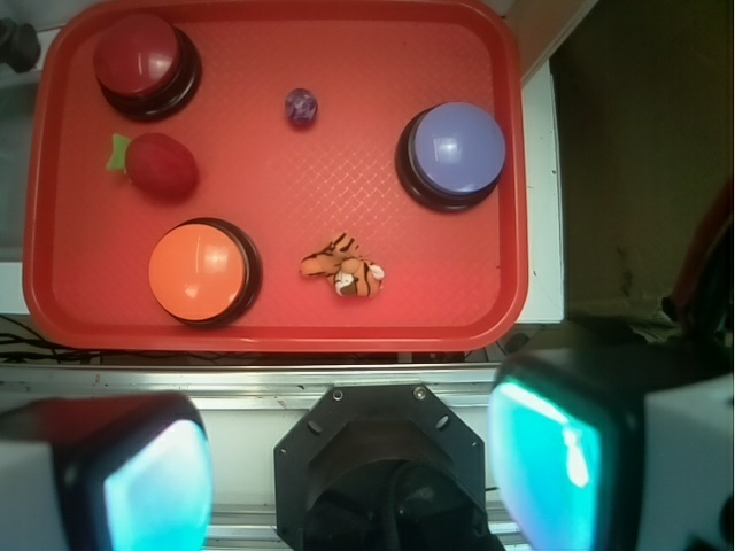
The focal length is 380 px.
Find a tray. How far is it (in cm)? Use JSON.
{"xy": [512, 204], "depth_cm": 30.0}
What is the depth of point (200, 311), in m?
0.272
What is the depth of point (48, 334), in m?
0.290
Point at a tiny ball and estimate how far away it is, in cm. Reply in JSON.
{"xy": [301, 107], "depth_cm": 28.7}
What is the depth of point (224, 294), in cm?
27.3
